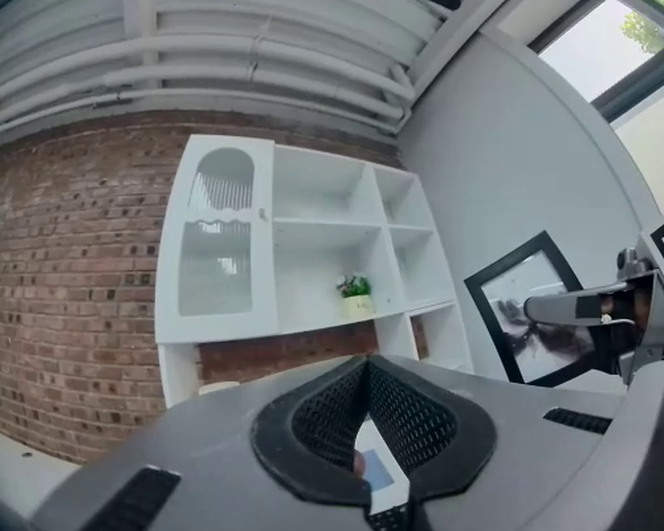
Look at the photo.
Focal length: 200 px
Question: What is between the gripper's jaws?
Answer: Something white and blue, partly visible

Question: Ranking the spot at pixel 318,313 and the arched translucent panel near 218,231 by distance from the camera, which comes out farther? Answer in JSON.
Answer: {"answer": "spot at pixel 318,313"}

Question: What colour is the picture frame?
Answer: Black

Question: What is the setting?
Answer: It's an indoor room with a brick wall, exposed ceiling pipes and a shelved cabinet.

